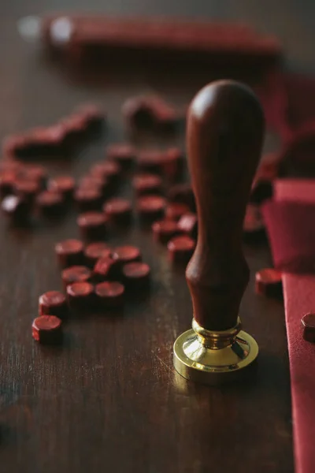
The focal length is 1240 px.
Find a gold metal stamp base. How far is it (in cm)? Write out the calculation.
Location: (213, 354)
Edges: (174, 357), (257, 351)
Size in the image = √((257 - 174)² + (357 - 351)²) = 83 px
Real size ≈ 2.5 cm
Depth = focal length · real size / size in the image = 1240 · 2.5 / 83 = 37.3 cm
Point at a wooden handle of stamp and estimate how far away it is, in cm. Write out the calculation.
Location: (221, 196)
Edges: (214, 329), (228, 80)
Size in the image = √((228 - 214)² + (329 - 80)²) = 249 px
Real size ≈ 6.9 cm
Depth = focal length · real size / size in the image = 1240 · 6.9 / 249 = 34.4 cm
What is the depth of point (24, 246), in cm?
47.3
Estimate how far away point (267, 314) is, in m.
0.410
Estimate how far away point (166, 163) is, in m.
0.545
